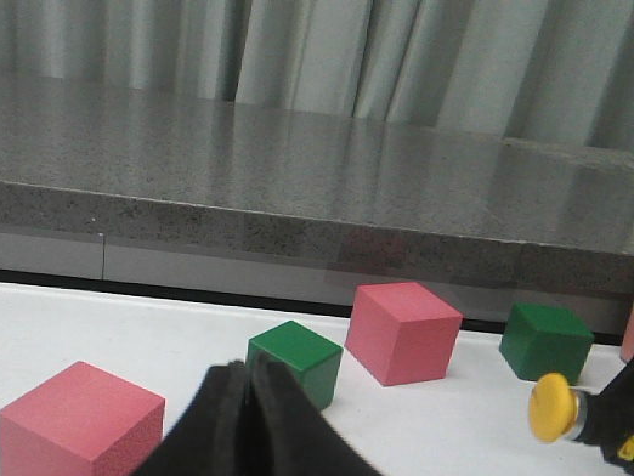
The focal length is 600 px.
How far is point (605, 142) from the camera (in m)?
1.18
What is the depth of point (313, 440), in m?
0.08
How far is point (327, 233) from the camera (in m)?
0.53
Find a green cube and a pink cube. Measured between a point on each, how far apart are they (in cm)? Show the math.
Green cube: pixel (311, 355), depth ~ 40.7 cm
Pink cube: pixel (81, 430), depth ~ 29.6 cm
Gap across the image ~ 12.7 cm
Depth gap = 40.7 - 29.6 = 11.1 cm
Total distance = sqrt(gap across the image**2 + depth gap**2) = sqrt(12.7**2 + 11.1**2) = 16.9 cm
